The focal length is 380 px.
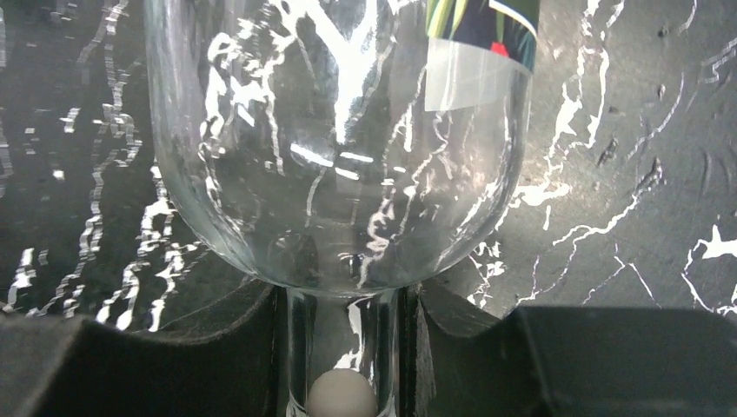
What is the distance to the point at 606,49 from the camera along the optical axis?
0.171 meters

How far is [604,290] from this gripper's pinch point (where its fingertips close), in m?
0.122

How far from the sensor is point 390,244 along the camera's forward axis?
7.1 cm

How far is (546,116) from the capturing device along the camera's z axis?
0.580ft

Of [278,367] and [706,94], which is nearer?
[278,367]

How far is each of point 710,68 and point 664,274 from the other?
0.305 ft

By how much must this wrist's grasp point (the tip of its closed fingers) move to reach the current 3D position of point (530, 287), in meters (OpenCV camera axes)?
(0.086, 0.019, 0.031)

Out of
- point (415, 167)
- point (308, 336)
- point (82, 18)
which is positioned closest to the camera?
point (415, 167)

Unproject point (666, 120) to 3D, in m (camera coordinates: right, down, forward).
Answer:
(0.133, -0.041, 0.167)

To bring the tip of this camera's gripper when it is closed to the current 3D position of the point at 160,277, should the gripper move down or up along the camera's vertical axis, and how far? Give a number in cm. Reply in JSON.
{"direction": "down", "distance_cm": 2.1}

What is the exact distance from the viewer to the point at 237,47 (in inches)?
2.48

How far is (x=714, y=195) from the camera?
165 mm

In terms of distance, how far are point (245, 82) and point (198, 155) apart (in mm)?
18

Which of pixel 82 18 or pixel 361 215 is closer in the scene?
pixel 361 215

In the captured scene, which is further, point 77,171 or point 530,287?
point 77,171

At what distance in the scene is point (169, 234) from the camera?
21.8 cm

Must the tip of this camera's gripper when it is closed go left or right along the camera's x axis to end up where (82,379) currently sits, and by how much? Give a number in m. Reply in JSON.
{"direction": "left", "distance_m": 0.018}

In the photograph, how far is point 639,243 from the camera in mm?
171

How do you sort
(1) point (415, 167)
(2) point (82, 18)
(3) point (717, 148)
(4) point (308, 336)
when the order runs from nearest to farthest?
(1) point (415, 167), (4) point (308, 336), (3) point (717, 148), (2) point (82, 18)

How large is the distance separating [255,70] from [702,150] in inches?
7.70

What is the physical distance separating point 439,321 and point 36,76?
291 mm

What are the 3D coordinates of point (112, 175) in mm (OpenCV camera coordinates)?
(-154, -22, 224)

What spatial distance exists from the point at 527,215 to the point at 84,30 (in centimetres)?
27.4

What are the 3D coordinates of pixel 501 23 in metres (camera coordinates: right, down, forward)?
(0.024, -0.034, 0.067)

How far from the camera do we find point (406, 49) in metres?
0.061

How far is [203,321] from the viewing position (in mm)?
76

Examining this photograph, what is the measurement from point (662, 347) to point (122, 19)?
0.283 metres
